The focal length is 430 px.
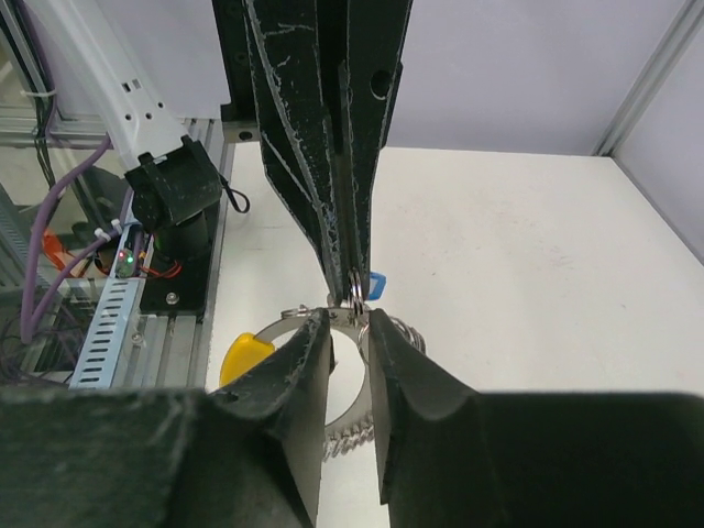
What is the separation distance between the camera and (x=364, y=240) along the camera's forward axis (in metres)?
0.163

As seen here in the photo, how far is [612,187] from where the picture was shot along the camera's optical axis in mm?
745

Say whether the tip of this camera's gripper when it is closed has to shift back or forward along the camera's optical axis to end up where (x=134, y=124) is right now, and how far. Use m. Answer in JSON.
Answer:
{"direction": "forward", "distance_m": 0.250}

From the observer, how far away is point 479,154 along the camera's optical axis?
2.510 ft

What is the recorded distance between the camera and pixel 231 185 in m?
0.632

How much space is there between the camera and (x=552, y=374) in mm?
481

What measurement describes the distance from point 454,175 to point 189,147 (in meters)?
0.437

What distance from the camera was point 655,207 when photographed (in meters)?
0.734

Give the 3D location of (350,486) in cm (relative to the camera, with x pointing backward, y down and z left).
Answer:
(-37.9, 19.6, 0.3)

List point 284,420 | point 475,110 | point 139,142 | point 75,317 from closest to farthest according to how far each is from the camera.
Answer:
1. point 284,420
2. point 139,142
3. point 475,110
4. point 75,317

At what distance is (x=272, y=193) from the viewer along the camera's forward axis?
0.629 meters

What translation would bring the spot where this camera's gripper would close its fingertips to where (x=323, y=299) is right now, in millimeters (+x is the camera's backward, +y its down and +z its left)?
(-363, 21, 34)

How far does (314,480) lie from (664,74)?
0.910 meters

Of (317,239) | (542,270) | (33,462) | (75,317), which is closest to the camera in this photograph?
(33,462)

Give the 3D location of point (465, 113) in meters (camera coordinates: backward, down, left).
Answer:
(-0.781, -0.280, -0.205)

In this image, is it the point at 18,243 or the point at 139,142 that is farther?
the point at 18,243

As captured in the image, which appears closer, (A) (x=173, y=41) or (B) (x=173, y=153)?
(B) (x=173, y=153)

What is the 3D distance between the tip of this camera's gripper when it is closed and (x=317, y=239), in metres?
0.047

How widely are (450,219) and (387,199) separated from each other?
0.098 metres

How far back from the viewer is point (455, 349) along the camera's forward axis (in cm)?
48.8

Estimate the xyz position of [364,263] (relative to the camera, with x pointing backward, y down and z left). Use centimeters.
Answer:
(-16.4, -0.1, -0.4)

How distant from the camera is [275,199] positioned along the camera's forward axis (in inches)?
24.43

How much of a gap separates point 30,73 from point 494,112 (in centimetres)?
75.5

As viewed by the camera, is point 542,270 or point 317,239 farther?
point 542,270

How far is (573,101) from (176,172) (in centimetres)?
71.7

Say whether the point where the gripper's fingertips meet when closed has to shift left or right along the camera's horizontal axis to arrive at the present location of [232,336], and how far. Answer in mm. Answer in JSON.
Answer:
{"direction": "left", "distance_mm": 130}

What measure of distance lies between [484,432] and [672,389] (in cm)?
58.3
